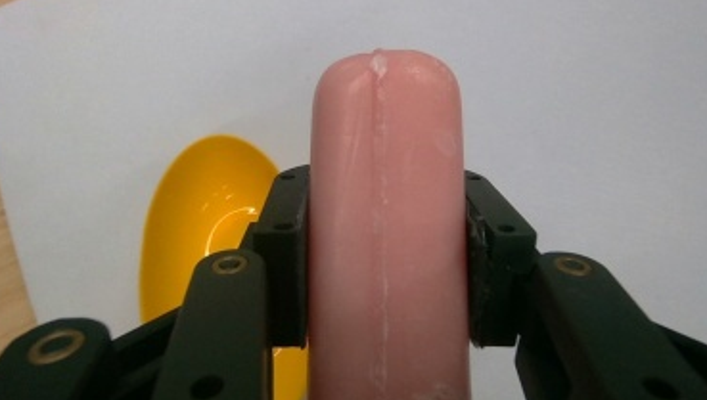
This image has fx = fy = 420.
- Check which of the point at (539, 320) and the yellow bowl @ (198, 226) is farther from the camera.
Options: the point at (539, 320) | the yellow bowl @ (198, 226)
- the yellow bowl @ (198, 226)
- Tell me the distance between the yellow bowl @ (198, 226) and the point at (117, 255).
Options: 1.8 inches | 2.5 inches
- 2.5 inches
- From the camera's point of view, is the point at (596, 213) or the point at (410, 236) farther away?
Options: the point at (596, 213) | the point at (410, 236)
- the point at (596, 213)
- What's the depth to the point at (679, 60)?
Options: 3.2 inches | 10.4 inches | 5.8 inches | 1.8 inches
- 10.4 inches
